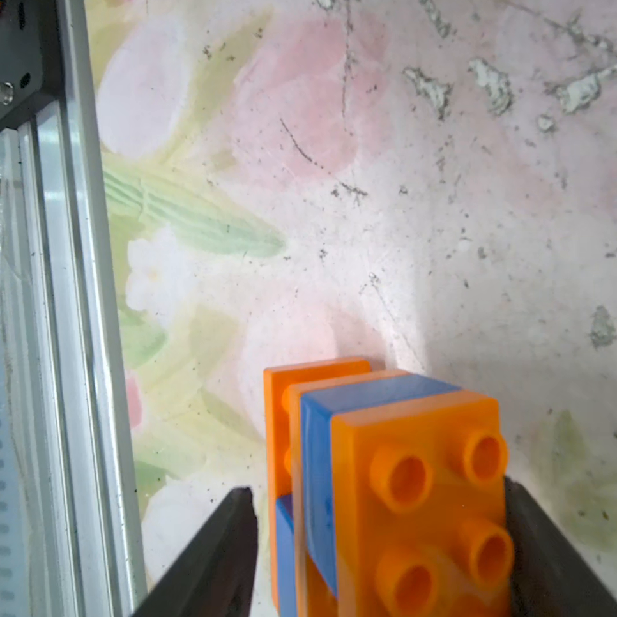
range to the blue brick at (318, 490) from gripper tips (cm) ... 1.8
